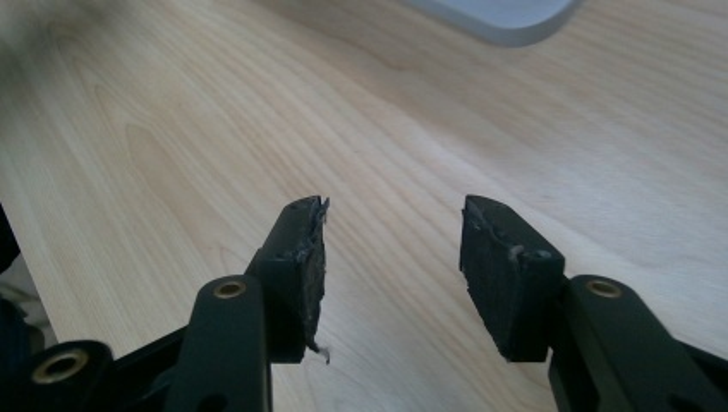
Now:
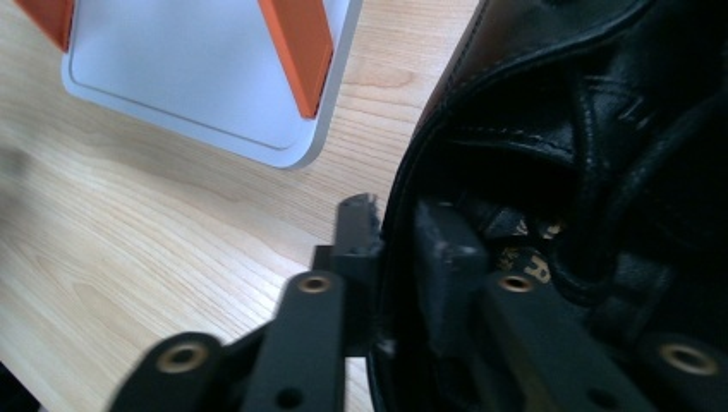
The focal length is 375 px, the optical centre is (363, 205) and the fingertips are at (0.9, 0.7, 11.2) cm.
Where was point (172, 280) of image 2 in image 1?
[263, 146]
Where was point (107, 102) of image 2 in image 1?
out of view
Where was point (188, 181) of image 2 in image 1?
[337, 35]
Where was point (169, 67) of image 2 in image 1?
out of view
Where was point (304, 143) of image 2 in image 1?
[540, 14]
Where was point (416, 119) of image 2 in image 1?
out of view
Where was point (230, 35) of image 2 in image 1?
out of view
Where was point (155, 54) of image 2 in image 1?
out of view
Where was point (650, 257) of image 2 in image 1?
out of view
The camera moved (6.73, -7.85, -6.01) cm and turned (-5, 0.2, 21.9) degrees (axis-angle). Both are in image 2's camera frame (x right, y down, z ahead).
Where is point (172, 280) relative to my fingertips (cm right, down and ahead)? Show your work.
Match in image 1: (263, 146)
Lens distortion: small
Corrected for the turn = (263, 146) rotated by (5, -0.2, -21.9) degrees = (239, 155)
Parallax in y = 155 - 280 = -125 px
Pixels from centre = 155 - 205 = -50 px
Depth = (focal length × move down - pixels from centre × move ahead) / parallax = (375 × (-7.85) - (-50) × (-6.01)) / (-125) = (-2943.75 - 300.5) / (-125) = -3244.25 / (-125) = 26.0 cm
Right of the camera = (x - centre x) × depth / focal length = (172 - 363) × 26.0 / 375 = -13.2 cm
Down from the camera = (y - centre y) × depth / focal length = (280 - 205) × 26.0 / 375 = 5.2 cm
From the fingertips = (right, down, depth) - fingertips = (-13.2, 5.2, 26.0) - (0.9, 0.7, 11.2) = (-14.1, 4.5, 14.8) cm
Between the fingers? no
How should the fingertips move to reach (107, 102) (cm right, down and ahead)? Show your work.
Match in image 1: out of view, so can't triangulate
Estimated depth ≈ 26.7 cm
Right of the camera ≈ -18.4 cm
Down from the camera ≈ -7.5 cm
From the fingertips = (right, down, depth) - fingertips = (-18.4, -7.5, 26.7) - (0.9, 0.7, 11.2) = (-19.3, -8.2, 15.5) cm
Between the fingers? no
